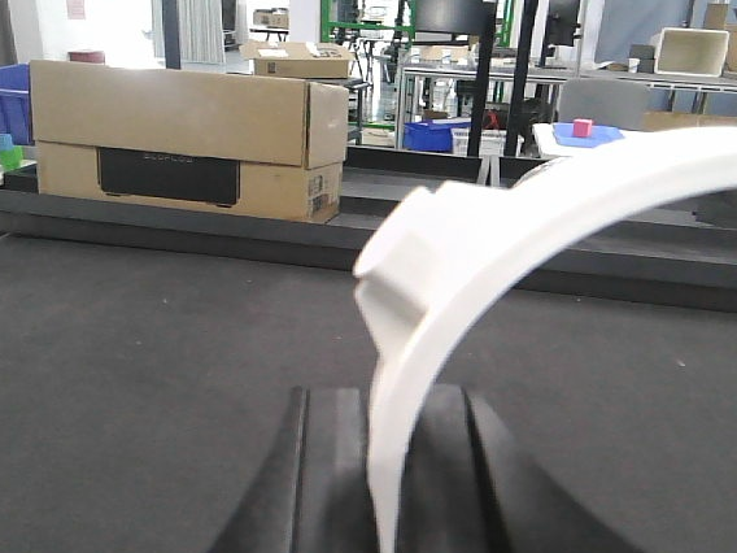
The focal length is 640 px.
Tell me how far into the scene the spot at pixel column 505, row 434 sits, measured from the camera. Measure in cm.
10 centimeters
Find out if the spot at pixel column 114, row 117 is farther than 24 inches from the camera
yes
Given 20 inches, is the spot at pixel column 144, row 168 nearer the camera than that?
no
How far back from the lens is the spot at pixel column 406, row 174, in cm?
177 centimeters
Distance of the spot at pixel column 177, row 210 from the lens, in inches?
41 inches
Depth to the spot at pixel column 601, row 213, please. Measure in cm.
9 centimeters
